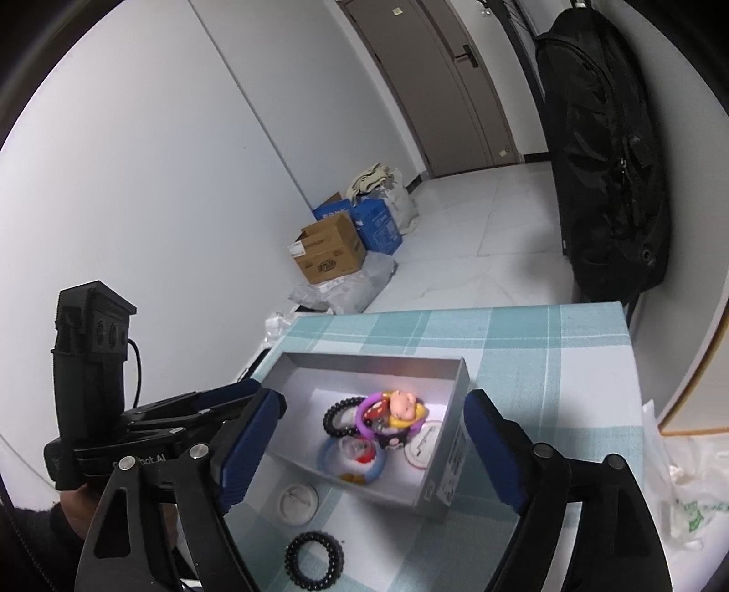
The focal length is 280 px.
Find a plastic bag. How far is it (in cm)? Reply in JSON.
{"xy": [347, 294], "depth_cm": 109.7}
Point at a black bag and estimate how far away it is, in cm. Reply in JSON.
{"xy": [596, 183], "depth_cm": 23.0}
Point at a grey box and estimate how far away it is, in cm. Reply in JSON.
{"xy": [312, 381], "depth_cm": 28.6}
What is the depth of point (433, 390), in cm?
20.1
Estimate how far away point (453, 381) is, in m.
0.187
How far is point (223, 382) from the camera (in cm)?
98.9
